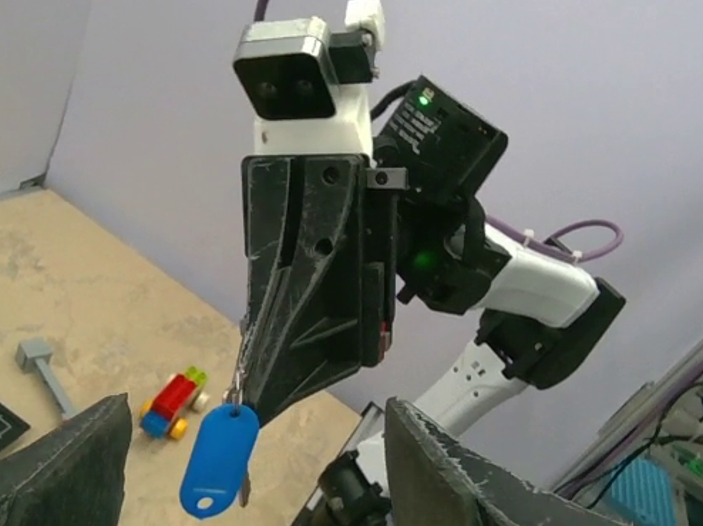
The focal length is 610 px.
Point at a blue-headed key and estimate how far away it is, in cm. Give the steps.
Pixel: (215, 475)
Edge pixels: (201, 518), (238, 406)
Apparent size = √((238 - 201)² + (518 - 406)²) = 118 px
Actual size ≈ 4.3 cm
Distance = focal length × actual size / apparent size = 610 × 4.3 / 118 = 22.2 cm
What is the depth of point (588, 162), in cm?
76.0
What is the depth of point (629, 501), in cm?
111.3
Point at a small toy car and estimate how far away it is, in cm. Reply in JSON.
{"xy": [181, 397], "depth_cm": 77.9}
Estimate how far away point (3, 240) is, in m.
0.959
